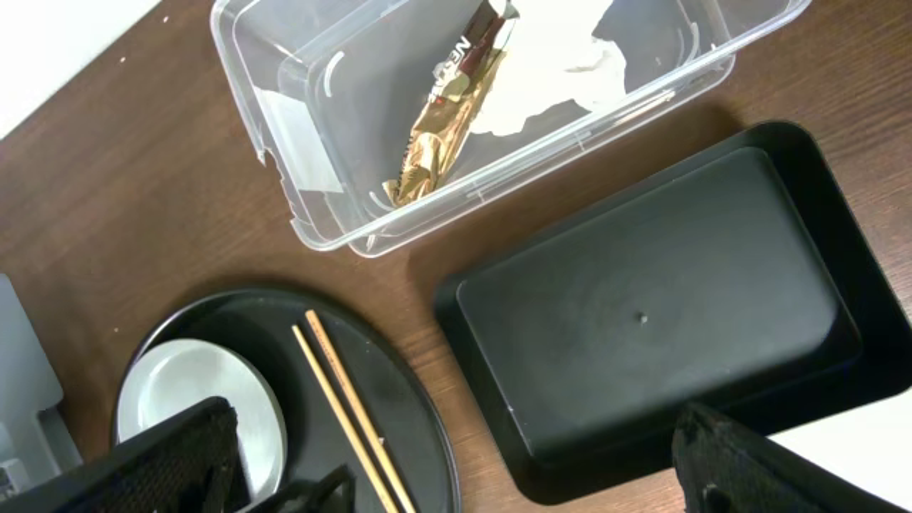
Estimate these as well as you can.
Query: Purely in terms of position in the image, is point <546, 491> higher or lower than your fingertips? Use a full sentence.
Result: Point <546, 491> is lower in the image.
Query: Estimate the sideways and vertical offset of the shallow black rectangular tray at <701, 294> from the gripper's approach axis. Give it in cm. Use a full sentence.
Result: The sideways and vertical offset from the gripper's axis to the shallow black rectangular tray at <701, 294> is 18.0 cm right and 9.4 cm down.
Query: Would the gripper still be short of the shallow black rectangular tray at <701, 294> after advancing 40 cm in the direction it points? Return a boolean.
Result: False
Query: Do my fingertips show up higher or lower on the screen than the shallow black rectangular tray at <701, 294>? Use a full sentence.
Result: In the image, the fingertips appear lower than the shallow black rectangular tray at <701, 294>.
